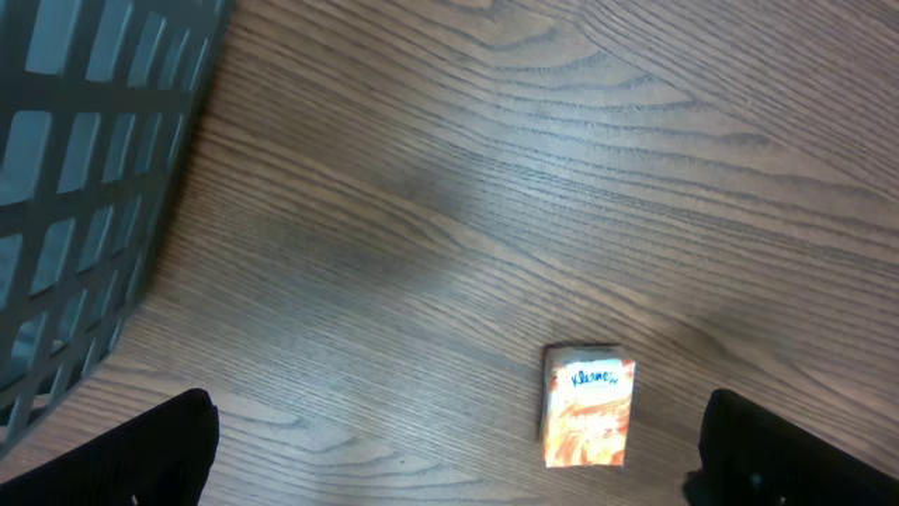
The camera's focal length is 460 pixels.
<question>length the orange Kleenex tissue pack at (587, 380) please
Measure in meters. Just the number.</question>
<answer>0.074</answer>
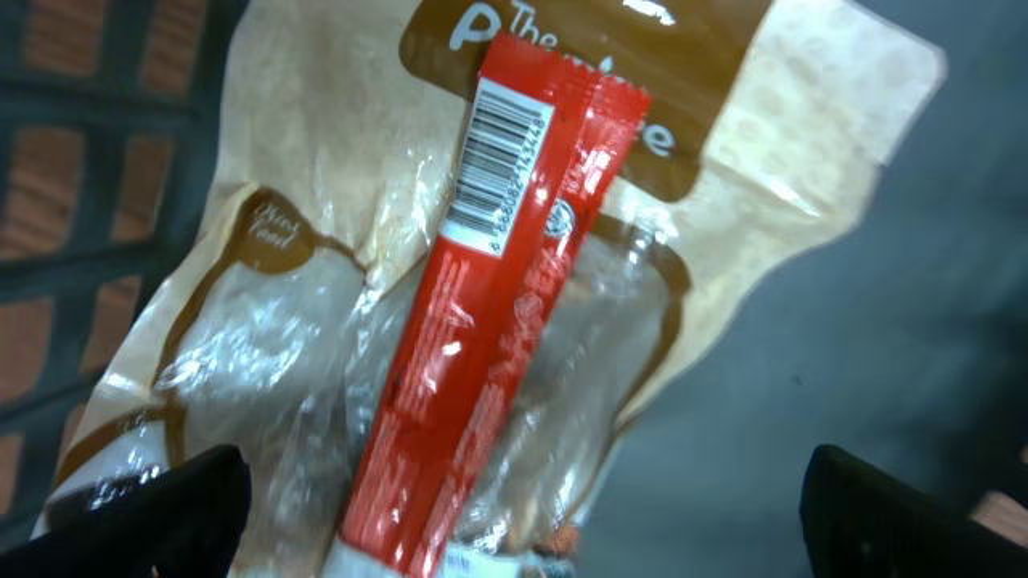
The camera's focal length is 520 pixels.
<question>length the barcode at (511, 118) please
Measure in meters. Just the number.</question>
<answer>0.035</answer>
